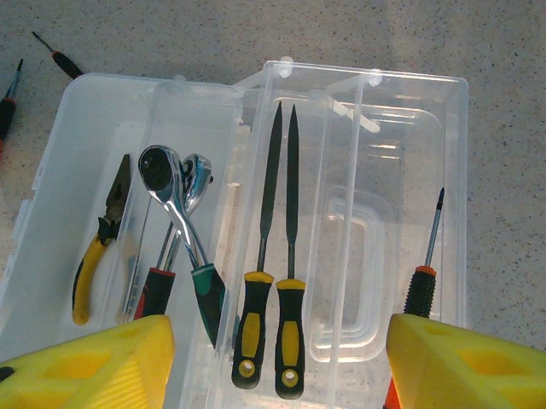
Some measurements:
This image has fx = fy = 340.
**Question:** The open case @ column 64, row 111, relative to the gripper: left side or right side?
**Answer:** For alignment with the open case @ column 64, row 111, the direction of travel is left.

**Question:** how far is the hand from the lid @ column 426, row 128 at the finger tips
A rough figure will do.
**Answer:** The lid @ column 426, row 128 lies roughly 305 mm from the fingertips.

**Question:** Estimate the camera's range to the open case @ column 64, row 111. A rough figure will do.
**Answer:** Along the camera's viewing axis, the open case @ column 64, row 111 is 279 mm out.

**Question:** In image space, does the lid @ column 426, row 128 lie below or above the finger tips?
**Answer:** The lid @ column 426, row 128 appears above the finger tips in the image.

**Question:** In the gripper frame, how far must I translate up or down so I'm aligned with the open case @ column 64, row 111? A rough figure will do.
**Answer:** In the wrist camera image, the vertical offset of the open case @ column 64, row 111 from the gripper's pointing line is 22 mm up.

